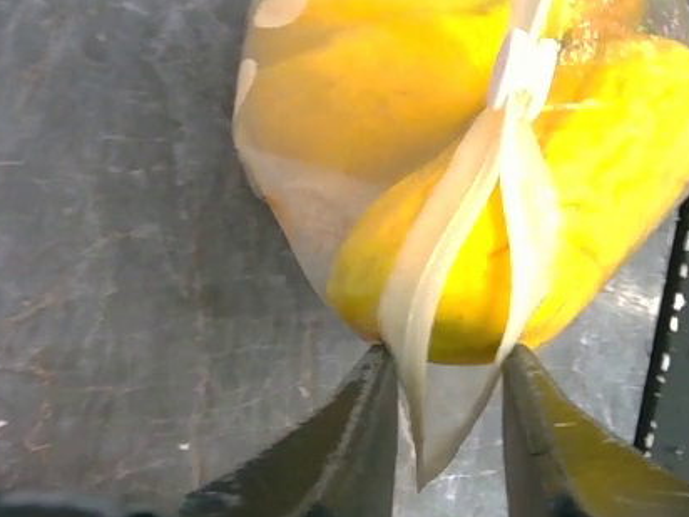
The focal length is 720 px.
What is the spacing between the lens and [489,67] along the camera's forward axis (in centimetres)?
14.0

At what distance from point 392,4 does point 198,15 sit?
0.22 m

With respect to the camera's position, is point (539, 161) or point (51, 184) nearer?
point (539, 161)

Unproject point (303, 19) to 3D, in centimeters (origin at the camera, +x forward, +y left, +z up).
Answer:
(17.8, 0.9, 5.7)

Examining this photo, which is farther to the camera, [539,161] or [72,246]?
[72,246]

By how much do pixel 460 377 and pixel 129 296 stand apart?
0.761 ft

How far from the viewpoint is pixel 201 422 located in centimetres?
33.4

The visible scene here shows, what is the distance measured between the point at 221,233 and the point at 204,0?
0.11 metres

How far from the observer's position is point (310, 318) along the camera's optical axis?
34.4cm

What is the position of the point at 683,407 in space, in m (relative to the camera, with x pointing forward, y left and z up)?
(0.353, -0.176, -0.078)

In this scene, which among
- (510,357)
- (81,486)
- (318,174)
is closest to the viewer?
(510,357)

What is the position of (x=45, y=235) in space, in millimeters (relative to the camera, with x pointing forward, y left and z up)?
(339, 128, 10)

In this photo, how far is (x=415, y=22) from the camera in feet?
0.51

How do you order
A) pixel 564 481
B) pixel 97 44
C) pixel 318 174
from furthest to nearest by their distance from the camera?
pixel 97 44, pixel 318 174, pixel 564 481

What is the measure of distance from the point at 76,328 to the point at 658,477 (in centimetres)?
29.8

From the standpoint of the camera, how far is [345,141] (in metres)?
0.16

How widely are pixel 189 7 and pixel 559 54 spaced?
0.845 feet

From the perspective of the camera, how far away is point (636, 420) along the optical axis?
35.1 centimetres

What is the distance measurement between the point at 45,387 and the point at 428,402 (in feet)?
0.80

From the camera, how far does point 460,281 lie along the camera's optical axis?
5.15 inches

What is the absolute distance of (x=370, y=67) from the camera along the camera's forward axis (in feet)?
0.52

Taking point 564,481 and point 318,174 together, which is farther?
point 318,174

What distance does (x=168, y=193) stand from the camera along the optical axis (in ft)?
1.13
